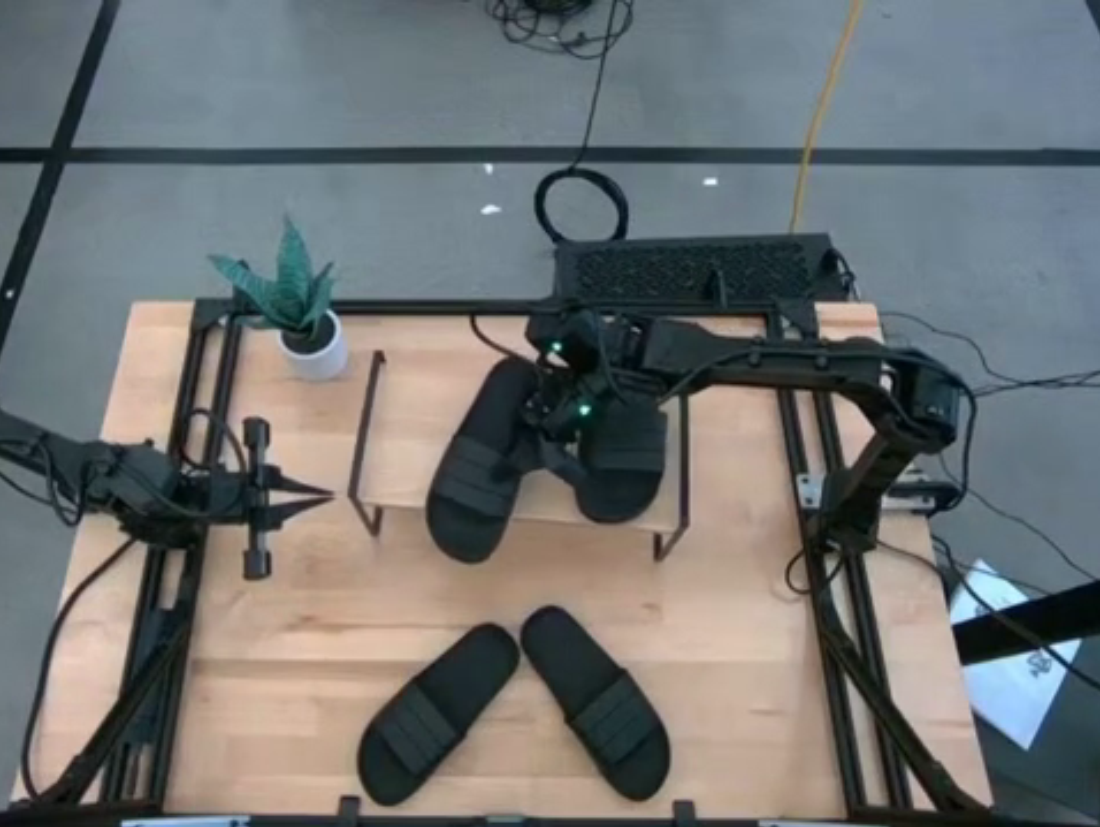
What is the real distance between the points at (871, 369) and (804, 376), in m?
0.06
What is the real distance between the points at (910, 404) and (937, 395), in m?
0.02
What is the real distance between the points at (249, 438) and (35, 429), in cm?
24.8
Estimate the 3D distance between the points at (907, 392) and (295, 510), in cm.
64.1
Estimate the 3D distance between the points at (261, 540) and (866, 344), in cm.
65.6
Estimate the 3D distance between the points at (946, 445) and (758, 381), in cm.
18.0
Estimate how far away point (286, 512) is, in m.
0.82
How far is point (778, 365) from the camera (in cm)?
69.0
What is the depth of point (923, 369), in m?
0.69
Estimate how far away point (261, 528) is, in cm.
81.2
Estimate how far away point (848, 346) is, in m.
0.68
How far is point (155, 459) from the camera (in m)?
0.74
